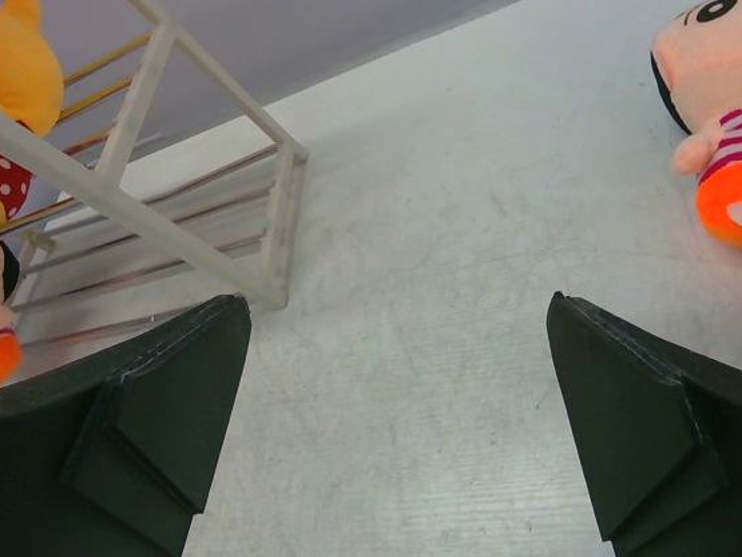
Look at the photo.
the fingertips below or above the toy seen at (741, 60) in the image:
Below.
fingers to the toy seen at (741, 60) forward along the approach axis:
0.18 m.
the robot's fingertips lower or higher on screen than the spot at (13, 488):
Higher.
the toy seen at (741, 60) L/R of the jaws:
Right.
